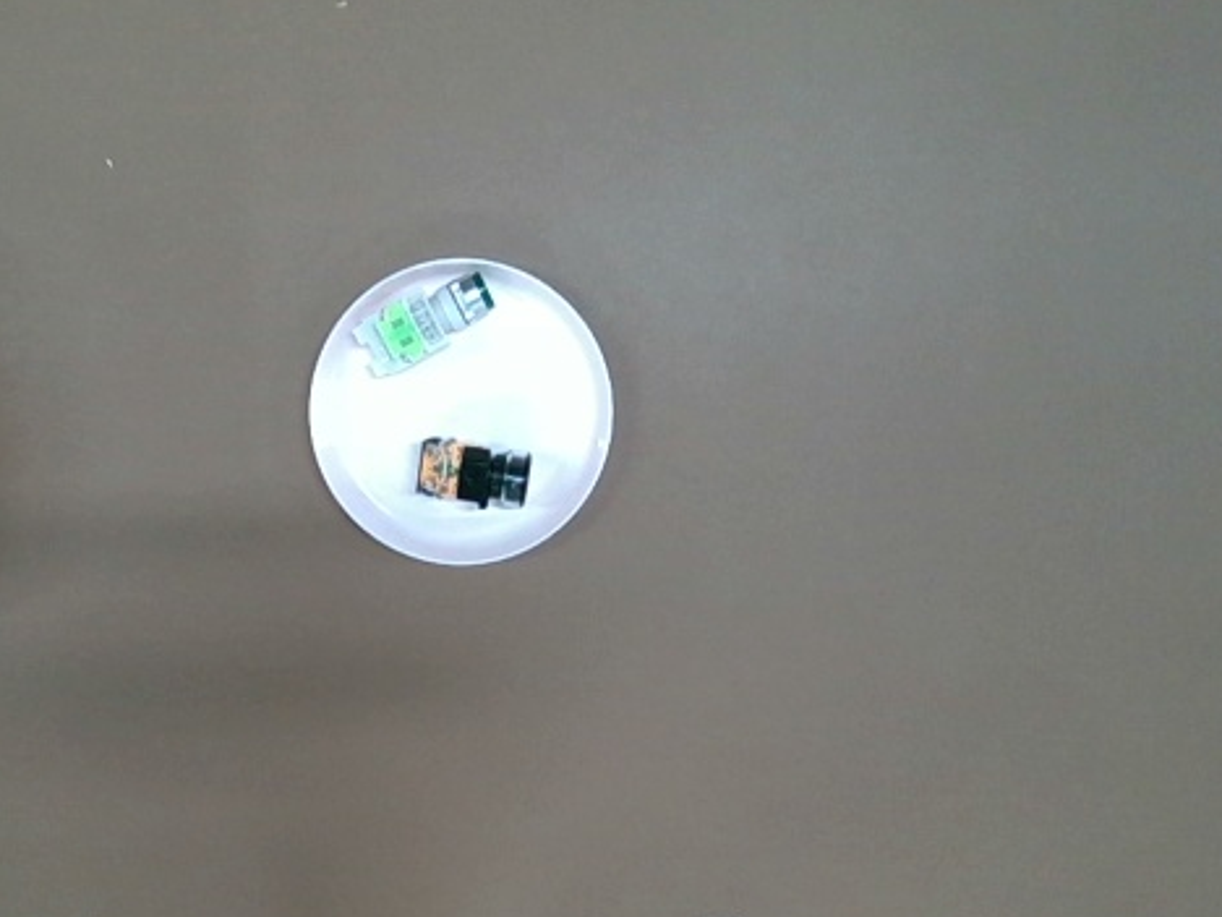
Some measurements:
The real-world width of the plate is close to 0.186 meters.
By my estimate, the switch is 0.615 meters from the camera.
The distance from the camera to the plate is 0.622 meters.
